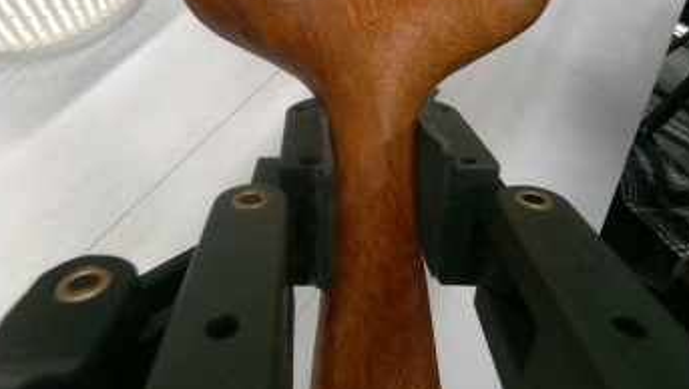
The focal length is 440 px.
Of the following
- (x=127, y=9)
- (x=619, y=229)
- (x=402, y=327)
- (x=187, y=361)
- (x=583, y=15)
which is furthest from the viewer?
(x=583, y=15)

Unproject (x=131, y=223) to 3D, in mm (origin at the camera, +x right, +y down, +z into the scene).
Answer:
(-99, 13, 201)

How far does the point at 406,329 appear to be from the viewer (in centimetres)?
8.4

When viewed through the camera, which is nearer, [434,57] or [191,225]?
[434,57]

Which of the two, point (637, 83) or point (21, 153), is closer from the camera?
point (21, 153)

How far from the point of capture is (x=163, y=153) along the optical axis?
8.58 inches

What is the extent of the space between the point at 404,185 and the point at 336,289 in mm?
26

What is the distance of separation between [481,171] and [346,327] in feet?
0.13

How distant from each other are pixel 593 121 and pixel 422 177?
0.792 feet

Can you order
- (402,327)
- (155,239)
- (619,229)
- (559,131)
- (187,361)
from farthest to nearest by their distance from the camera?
1. (619,229)
2. (559,131)
3. (155,239)
4. (402,327)
5. (187,361)

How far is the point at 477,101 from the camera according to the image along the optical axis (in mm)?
269

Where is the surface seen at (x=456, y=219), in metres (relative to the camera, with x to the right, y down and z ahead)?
(0.021, 0.005, 0.081)

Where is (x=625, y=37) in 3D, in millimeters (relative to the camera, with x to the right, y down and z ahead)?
(211, -119, 323)

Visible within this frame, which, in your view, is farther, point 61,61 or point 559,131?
point 559,131

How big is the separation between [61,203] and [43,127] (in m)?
0.04

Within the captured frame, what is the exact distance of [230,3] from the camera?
8.1 centimetres

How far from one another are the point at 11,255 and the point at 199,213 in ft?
0.26

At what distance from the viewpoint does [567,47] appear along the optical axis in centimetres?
30.6

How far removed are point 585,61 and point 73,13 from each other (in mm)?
320

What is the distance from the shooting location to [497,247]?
0.08 m

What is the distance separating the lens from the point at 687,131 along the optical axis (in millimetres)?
1294

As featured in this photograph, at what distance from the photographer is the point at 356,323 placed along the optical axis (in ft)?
0.28

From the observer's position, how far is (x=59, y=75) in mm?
225
